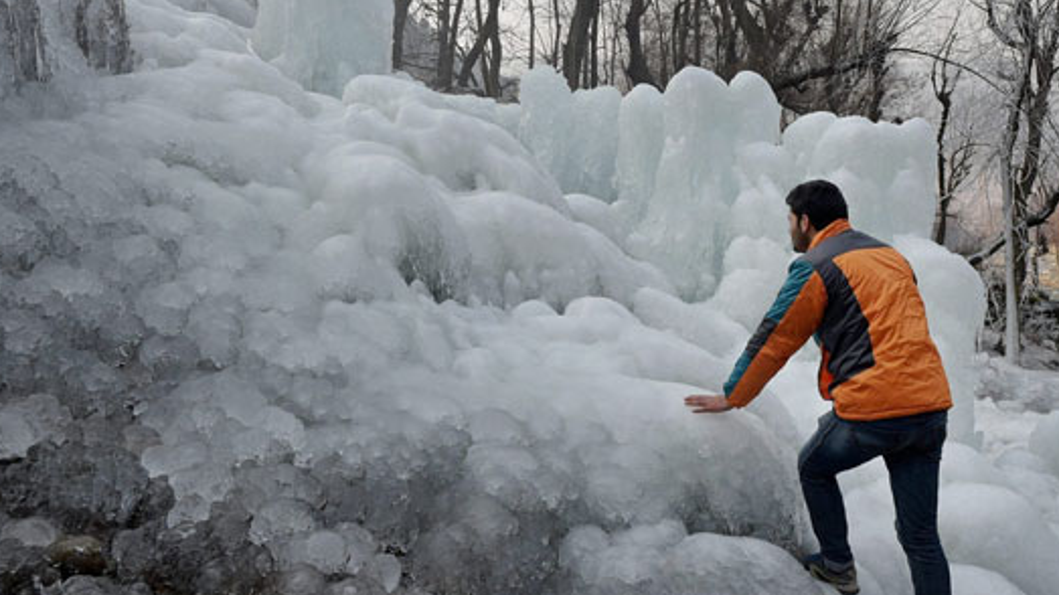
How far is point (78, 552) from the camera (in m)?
1.80
